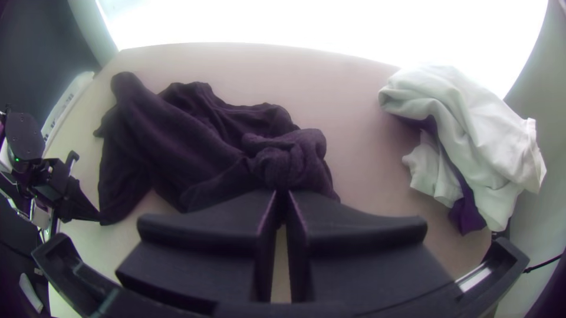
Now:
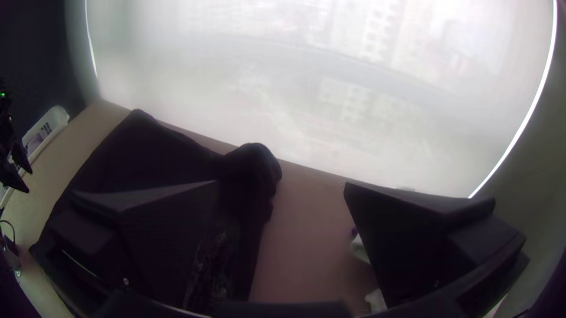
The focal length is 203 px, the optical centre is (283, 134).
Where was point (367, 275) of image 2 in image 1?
[401, 139]
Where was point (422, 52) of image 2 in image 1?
out of view
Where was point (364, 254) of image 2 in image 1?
[393, 105]
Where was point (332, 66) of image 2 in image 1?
out of view
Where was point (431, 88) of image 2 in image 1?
out of view
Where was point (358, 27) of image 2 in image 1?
out of view
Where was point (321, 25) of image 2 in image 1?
out of view
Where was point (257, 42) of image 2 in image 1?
out of view
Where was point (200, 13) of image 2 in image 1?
out of view
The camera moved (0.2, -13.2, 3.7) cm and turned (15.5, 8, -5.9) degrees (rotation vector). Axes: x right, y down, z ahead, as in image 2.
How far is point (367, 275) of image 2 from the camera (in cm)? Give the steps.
In image 1: (401, 139)
Lens distortion: too large to triangulate
Estimated depth ≈ 25.7 cm
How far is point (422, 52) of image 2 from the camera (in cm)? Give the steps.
In image 1: out of view, so can't triangulate
Estimated depth ≈ 35.6 cm
